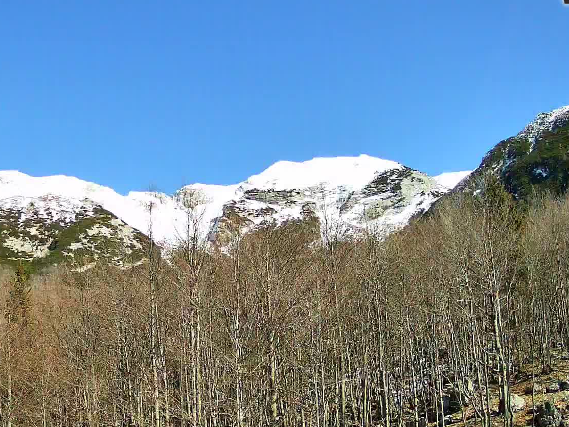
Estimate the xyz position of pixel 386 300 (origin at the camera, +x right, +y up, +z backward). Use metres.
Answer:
(4.28, -3.76, -25.07)

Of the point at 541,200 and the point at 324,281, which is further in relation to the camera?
the point at 541,200

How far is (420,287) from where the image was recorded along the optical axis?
28229 mm

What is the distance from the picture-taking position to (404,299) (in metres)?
25.3

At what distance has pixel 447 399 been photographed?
29.7m

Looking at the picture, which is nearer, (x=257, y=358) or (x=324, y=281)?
(x=257, y=358)

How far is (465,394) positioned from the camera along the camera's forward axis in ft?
70.6

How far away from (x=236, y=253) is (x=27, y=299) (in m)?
29.2

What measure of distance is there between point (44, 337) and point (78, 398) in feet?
20.4

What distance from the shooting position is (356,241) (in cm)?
3060

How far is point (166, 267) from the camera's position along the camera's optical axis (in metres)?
22.1

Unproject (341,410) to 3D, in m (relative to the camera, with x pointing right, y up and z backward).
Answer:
(2.64, -9.34, -27.27)

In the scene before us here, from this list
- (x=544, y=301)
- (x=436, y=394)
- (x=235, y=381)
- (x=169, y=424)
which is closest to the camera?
(x=235, y=381)

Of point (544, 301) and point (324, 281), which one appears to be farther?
point (544, 301)

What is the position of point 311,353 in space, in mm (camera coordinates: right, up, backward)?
(938, -5086, -20822)

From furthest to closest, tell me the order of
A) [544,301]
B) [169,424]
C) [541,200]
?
[541,200]
[544,301]
[169,424]

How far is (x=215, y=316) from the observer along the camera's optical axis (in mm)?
21218

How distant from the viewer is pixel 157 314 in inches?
762

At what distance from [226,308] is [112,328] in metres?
7.37

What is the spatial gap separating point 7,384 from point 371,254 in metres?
15.9

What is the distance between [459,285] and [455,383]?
7.06 meters

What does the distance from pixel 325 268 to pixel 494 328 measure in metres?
6.65

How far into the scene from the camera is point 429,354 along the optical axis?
30.2m
